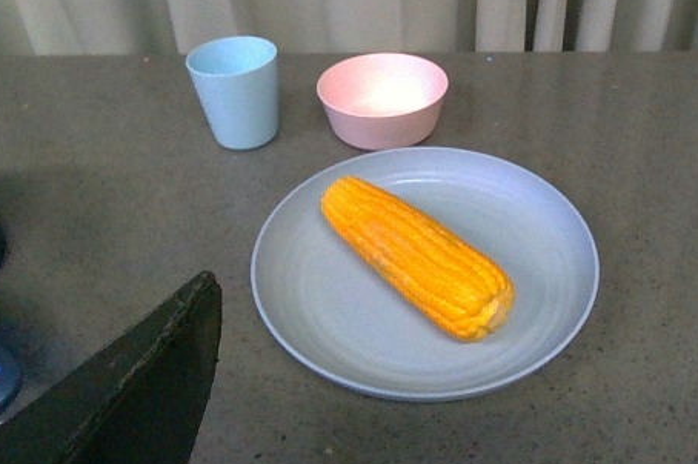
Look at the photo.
the cup at (248, 56) est. width	0.064 meters
distance from camera to the bowl	0.605 meters
the cup at (248, 56) major axis length	0.103 meters
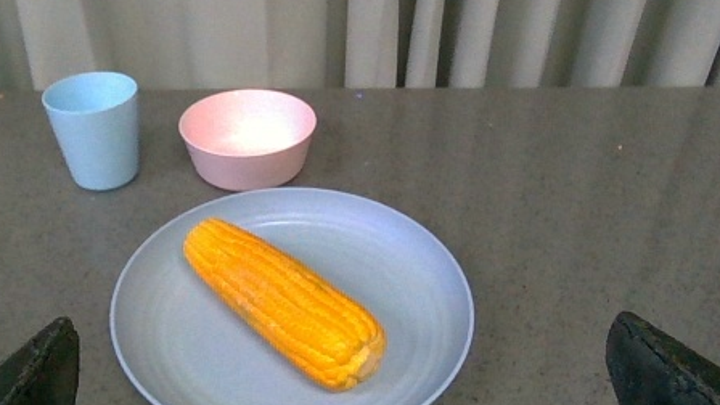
distance from camera to the plate	0.385 meters
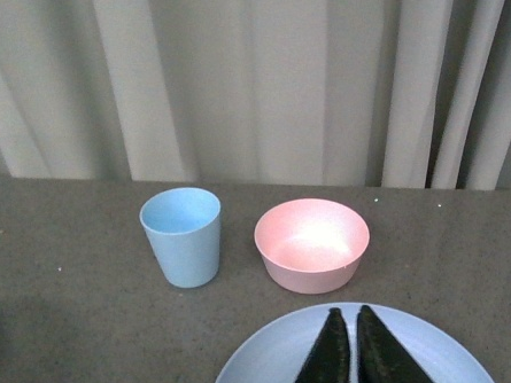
distance from camera to the bowl at (312, 240)	0.525 meters
